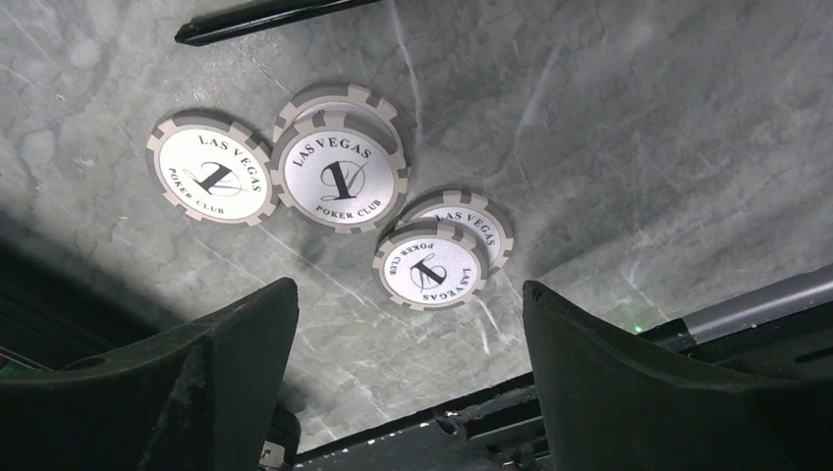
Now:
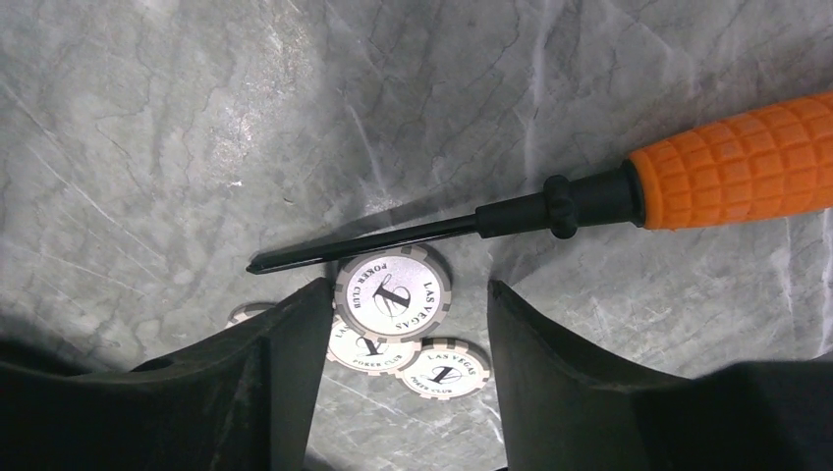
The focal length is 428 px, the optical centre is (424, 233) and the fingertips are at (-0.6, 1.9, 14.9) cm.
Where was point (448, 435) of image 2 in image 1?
[425, 339]
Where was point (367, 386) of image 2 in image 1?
[332, 259]
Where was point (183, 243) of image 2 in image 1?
out of view
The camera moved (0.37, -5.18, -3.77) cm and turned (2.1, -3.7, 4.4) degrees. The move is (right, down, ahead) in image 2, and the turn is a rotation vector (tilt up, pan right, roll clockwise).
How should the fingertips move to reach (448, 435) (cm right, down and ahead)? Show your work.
Match in image 1: (425, 339)
Lens distortion: small
Corrected for the turn = (425, 339) rotated by (-2.1, 3.7, -4.4) degrees = (462, 355)
Disparity in y = 355 - 435 = -80 px
Pixels from centre = 355 - 233 = 122 px
Depth = (focal length * move down - pixels from centre * move ahead) / disparity = (428 * (-5.18) - 122 * (-3.77)) / (-80) = (-2217.04 - (-459.94)) / (-80) = -1757.1 / (-80) = 22.0 cm
Right of the camera = (x - centre x) * depth / focal length = (448 - 424) * 22.0 / 428 = 1.2 cm
Down from the camera = (y - centre y) * depth / focal length = (435 - 233) * 22.0 / 428 = 10.4 cm
From the fingertips = (right, down, depth) - fingertips = (1.2, 10.4, 22.0) - (-0.6, 1.9, 14.9) = (1.8, 8.5, 7.1) cm
Is that point where the fingertips would close? no
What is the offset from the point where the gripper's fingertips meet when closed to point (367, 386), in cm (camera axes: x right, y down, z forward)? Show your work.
Match in image 1: (332, 259)
Lens distortion: small
Corrected for the turn = (332, 259) rotated by (-2.1, 3.7, -4.4) degrees = (363, 280)
Disparity in y = 280 - 386 = -106 px
Pixels from centre = 280 - 233 = 47 px
Depth = (focal length * move down - pixels from centre * move ahead) / disparity = (428 * (-5.18) - 47 * (-3.77)) / (-106) = (-2217.04 - (-177.19)) / (-106) = -2039.85 / (-106) = 19.2 cm
Right of the camera = (x - centre x) * depth / focal length = (367 - 424) * 19.2 / 428 = -2.6 cm
Down from the camera = (y - centre y) * depth / focal length = (386 - 233) * 19.2 / 428 = 6.9 cm
From the fingertips = (right, down, depth) - fingertips = (-2.6, 6.9, 19.2) - (-0.6, 1.9, 14.9) = (-2.0, 5.0, 4.3) cm
Is that point where the fingertips would close? no
